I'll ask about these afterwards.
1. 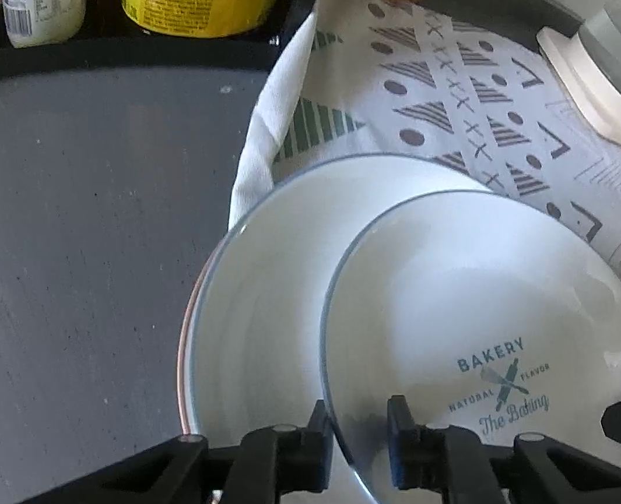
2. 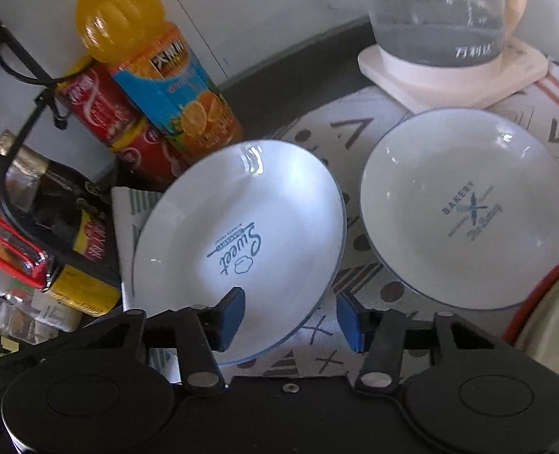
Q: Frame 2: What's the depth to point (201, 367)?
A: 61 mm
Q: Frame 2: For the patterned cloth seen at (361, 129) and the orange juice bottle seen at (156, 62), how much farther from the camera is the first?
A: 57 mm
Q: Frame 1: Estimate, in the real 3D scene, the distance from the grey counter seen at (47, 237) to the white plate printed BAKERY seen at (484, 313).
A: 215 mm
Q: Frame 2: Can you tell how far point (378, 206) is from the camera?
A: 213 mm
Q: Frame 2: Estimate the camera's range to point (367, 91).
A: 308 mm
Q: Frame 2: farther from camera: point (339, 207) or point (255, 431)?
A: point (339, 207)
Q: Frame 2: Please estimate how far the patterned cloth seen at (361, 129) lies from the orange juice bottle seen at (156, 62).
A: 214 mm
